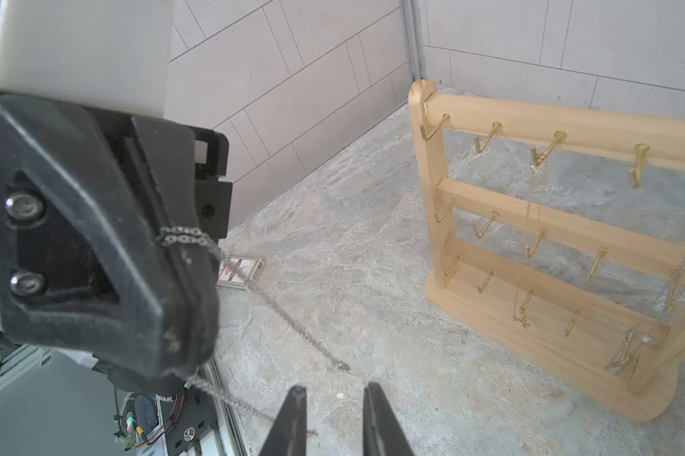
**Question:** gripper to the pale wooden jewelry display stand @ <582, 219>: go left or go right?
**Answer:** Right, no doubt.

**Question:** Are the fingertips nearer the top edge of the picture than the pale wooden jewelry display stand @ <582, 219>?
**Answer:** No.

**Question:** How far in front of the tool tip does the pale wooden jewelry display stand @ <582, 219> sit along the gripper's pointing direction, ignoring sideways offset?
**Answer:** Looks like 166 mm.

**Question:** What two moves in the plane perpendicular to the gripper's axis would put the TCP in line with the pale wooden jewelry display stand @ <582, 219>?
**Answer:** You'd move 198 mm to the right and 28 mm down.

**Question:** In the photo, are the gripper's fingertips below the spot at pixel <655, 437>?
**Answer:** No.

